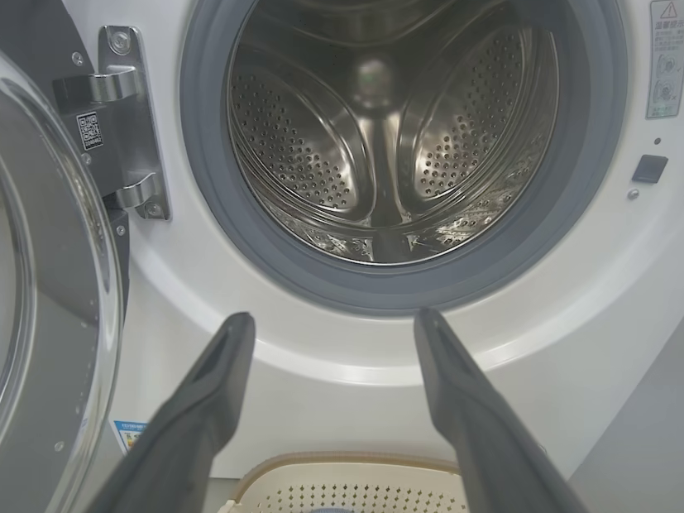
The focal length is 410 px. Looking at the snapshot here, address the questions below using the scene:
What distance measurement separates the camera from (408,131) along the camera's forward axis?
2.061 feet

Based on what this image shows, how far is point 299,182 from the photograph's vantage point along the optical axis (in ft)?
2.228

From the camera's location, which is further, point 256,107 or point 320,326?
point 256,107

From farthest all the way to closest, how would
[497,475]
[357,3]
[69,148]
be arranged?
[357,3] > [69,148] > [497,475]

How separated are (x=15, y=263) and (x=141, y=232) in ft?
0.451

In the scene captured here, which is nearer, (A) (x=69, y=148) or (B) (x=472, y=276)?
(A) (x=69, y=148)

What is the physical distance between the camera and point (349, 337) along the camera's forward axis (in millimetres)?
407

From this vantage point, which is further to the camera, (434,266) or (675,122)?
(434,266)

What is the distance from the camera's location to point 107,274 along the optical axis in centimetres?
17.1

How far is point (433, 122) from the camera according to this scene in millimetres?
627

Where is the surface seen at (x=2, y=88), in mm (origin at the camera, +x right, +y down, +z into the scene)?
(-107, -53, 123)

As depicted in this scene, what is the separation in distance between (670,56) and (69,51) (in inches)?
15.01

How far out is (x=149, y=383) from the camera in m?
0.410

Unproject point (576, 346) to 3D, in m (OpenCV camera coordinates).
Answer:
(0.226, 0.087, 0.389)

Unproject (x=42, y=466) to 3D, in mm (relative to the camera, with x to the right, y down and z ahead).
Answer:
(-140, 98, 186)

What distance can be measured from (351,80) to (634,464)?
700 millimetres

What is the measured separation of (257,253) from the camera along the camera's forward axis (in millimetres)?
356

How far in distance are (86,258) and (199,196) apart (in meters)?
0.165

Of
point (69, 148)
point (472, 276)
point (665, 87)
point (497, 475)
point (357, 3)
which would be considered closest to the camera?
point (497, 475)

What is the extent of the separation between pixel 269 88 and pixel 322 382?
434mm

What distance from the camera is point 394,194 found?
0.686 meters

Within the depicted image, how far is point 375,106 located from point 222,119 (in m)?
0.356

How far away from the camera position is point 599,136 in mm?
297
